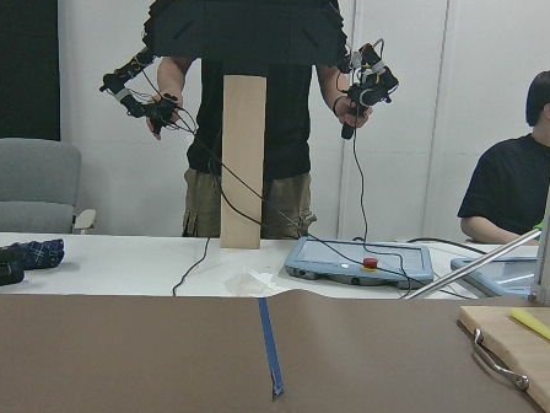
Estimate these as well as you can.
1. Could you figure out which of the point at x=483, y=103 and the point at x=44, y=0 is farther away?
point at x=483, y=103
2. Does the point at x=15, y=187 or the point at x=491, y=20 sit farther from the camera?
point at x=491, y=20
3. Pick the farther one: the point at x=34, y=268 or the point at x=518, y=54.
point at x=518, y=54
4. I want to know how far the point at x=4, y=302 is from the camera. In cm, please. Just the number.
68
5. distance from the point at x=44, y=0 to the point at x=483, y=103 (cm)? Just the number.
197
